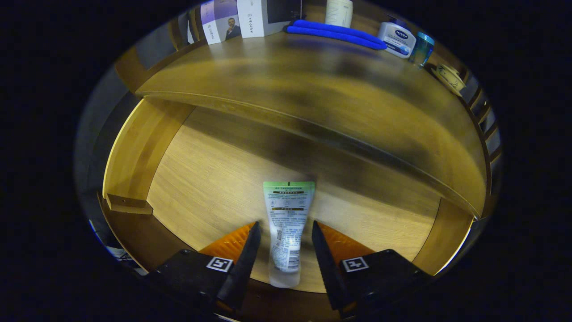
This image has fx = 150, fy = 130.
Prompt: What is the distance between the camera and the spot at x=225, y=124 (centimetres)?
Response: 18.0

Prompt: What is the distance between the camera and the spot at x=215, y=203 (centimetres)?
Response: 15.5

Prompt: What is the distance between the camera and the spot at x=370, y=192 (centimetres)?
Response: 16.2

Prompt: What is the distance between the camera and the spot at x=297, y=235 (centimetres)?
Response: 13.2

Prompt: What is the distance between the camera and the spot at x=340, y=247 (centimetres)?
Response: 8.7

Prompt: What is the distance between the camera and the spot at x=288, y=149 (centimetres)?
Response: 17.4

